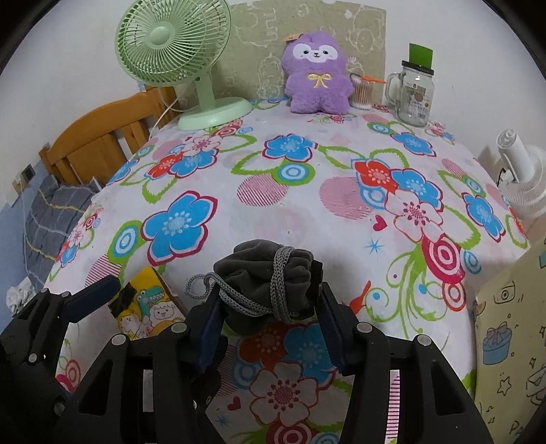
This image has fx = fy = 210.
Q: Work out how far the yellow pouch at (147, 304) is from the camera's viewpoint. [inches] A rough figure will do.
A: 4 in
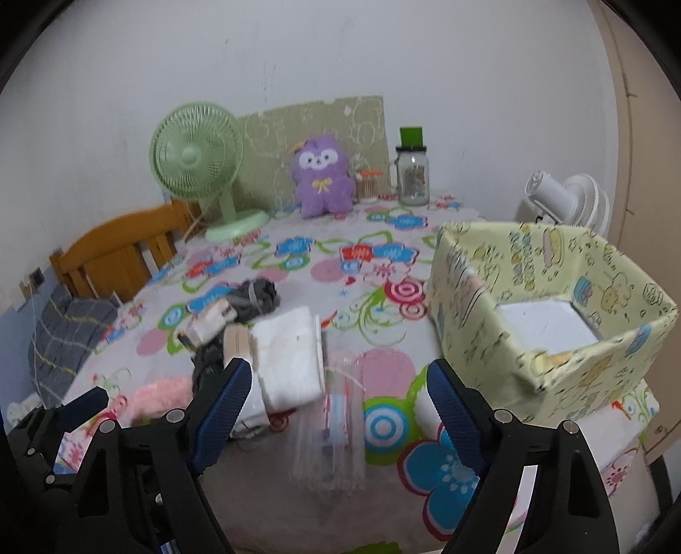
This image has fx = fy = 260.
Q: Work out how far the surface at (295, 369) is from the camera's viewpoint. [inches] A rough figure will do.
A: 7 in
